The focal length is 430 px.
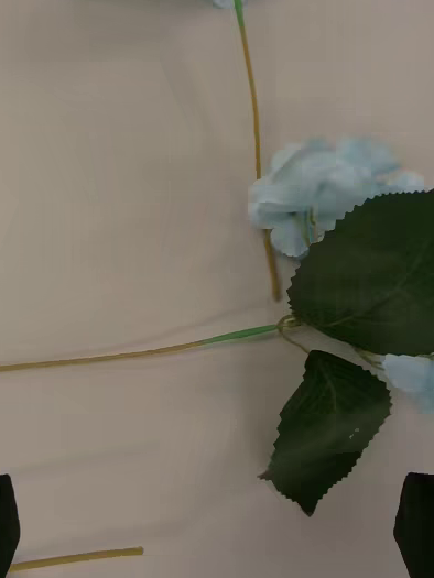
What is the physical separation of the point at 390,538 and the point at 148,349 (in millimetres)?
195

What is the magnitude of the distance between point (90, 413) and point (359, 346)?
0.158 meters

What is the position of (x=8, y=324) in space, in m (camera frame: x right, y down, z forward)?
(-0.122, 0.021, 0.251)

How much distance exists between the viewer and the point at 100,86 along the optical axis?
0.266 meters

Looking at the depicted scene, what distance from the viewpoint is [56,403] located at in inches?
9.96

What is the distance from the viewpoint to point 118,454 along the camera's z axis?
0.257 meters

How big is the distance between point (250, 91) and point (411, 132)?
0.381 feet

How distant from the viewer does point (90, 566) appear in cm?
25.1

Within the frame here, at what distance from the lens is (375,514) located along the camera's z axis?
27.9cm

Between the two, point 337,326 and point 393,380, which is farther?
point 393,380

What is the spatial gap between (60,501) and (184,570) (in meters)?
0.084

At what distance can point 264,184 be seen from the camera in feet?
0.800

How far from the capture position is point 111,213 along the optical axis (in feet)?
0.863

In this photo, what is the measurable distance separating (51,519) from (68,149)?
8.63 inches

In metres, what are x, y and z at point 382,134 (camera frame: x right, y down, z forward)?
(0.114, -0.106, 0.293)

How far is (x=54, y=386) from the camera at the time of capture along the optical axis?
0.253m

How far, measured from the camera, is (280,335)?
10.83 inches

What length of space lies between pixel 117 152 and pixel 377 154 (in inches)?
6.00

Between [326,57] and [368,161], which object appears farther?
[326,57]

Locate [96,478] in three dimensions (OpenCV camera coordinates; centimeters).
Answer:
(-7.1, 11.1, 25.4)
